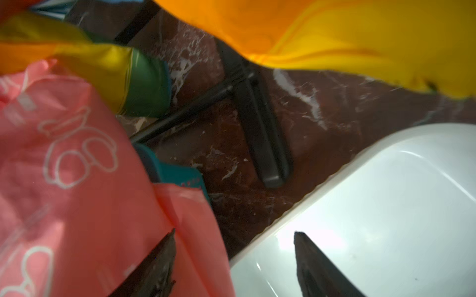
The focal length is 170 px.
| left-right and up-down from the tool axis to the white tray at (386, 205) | 14.5 cm right; 3.1 cm down |
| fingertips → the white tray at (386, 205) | 15.9 cm |
